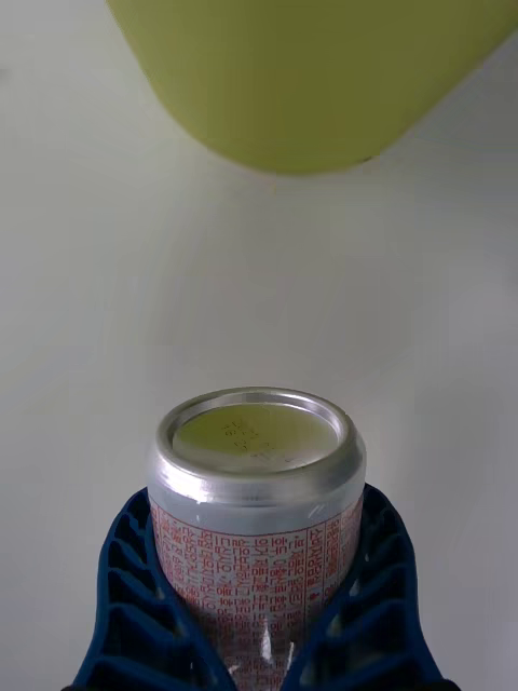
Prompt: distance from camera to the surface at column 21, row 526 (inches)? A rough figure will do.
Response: Maybe 8 inches.

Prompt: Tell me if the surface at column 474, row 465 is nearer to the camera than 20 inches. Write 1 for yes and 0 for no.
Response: 1

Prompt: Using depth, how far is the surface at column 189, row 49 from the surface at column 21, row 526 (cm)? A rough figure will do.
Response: It comes to 21 centimetres.

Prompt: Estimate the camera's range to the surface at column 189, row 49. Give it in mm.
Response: Roughly 121 millimetres from the viewpoint.

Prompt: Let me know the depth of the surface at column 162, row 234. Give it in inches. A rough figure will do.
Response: 8 inches, roughly.

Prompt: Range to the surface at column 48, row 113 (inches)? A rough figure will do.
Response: About 8 inches from the camera.

